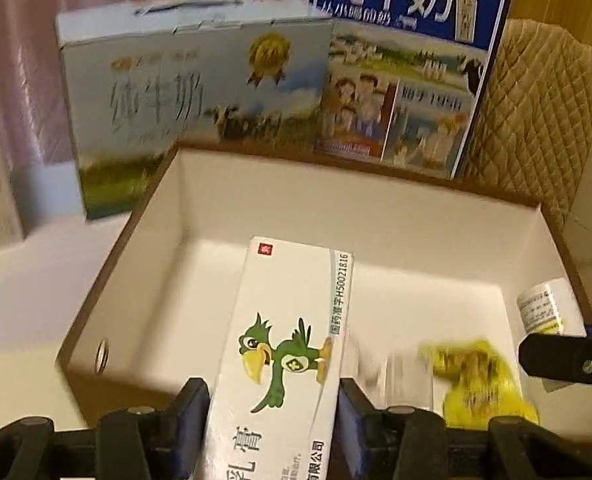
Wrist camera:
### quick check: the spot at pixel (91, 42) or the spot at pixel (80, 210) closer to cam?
spot at pixel (91, 42)

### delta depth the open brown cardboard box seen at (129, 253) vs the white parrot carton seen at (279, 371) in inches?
8

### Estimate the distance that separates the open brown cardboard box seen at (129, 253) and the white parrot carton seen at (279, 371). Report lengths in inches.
9

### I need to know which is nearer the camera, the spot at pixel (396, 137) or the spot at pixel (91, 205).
spot at pixel (91, 205)

